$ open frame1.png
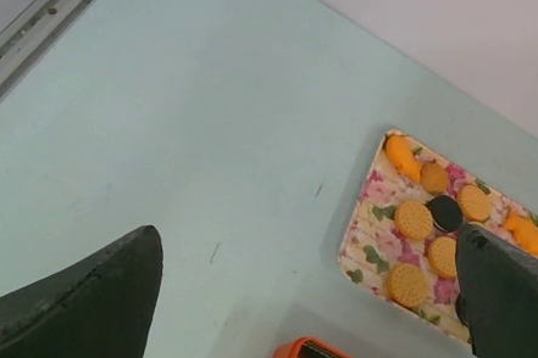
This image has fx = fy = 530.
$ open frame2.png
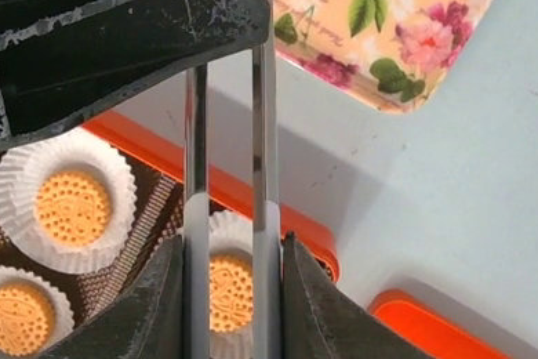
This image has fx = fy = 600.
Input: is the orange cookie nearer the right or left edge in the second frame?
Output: left
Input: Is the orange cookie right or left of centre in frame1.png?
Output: right
